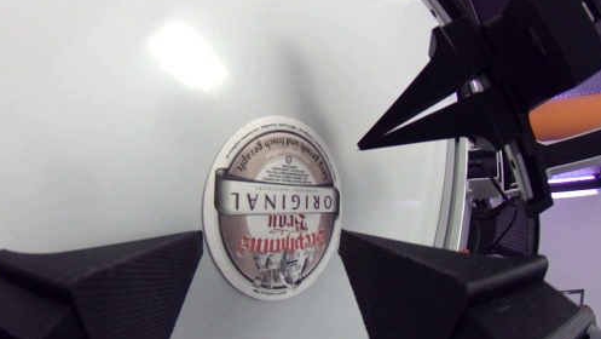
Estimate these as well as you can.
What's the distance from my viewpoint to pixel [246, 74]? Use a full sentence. The estimated depth of pixel [246, 74] from the camera is 0.135 meters.
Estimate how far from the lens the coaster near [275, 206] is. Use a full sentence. The distance from the camera to the coaster near [275, 206] is 0.143 meters.
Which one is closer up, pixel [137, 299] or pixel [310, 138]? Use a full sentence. Out of pixel [137, 299] and pixel [310, 138], closest to the camera is pixel [137, 299].
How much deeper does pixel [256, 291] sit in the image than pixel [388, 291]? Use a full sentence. Subtracting the depth of pixel [388, 291] from that of pixel [256, 291] gives 0.058 meters.
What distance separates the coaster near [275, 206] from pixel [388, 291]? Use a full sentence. Measured in 3D, the distance from the coaster near [275, 206] to pixel [388, 291] is 0.082 meters.
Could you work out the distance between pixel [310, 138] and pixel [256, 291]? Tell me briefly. Straight-line distance, pixel [310, 138] to pixel [256, 291]: 0.093 meters.
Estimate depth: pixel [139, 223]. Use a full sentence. Seen from the camera, pixel [139, 223] lies at a depth of 0.093 meters.
